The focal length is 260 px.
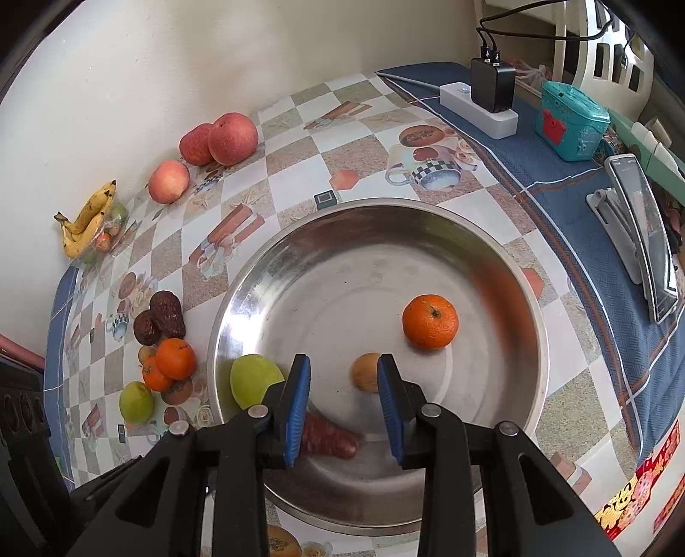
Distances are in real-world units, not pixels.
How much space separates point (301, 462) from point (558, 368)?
0.648 ft

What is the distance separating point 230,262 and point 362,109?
0.917 ft

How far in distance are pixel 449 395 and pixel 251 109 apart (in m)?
0.53

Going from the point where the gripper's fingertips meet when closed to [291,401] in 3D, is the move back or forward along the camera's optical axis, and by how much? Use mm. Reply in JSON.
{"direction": "back", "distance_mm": 40}

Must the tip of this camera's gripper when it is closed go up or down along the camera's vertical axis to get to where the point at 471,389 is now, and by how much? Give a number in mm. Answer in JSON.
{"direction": "down", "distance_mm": 27}

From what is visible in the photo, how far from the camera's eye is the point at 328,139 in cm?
27.5

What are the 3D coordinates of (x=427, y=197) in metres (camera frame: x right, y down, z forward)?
(0.078, -0.088, 0.219)

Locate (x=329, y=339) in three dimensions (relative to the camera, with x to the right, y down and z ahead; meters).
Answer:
(-0.009, 0.033, 0.193)

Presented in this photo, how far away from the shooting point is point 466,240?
0.17 meters

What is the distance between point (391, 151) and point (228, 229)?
193 millimetres

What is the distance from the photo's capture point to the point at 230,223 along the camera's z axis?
0.27 metres

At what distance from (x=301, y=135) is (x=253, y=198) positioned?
122 millimetres

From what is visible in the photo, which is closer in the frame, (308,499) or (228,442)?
(228,442)

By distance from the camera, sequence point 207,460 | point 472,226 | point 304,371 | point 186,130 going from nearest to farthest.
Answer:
point 207,460 → point 304,371 → point 472,226 → point 186,130

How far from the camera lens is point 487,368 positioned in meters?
0.15

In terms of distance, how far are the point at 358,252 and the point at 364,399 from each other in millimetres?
113

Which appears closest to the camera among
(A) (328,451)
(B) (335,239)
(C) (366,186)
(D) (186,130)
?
(A) (328,451)

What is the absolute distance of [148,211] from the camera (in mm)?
368

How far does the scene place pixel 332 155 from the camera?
0.859 ft

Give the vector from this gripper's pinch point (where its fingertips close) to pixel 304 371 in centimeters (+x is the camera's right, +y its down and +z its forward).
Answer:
(-1.8, -0.2, -1.7)

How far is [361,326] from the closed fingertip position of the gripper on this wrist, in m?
0.07

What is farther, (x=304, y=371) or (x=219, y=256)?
(x=219, y=256)

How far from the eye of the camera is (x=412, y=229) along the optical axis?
0.626ft

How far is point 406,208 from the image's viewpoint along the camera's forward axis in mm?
184

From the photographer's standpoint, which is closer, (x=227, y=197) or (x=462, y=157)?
(x=462, y=157)

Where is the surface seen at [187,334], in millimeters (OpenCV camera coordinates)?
(-155, 40, 230)

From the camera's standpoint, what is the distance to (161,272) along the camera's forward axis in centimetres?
27.6
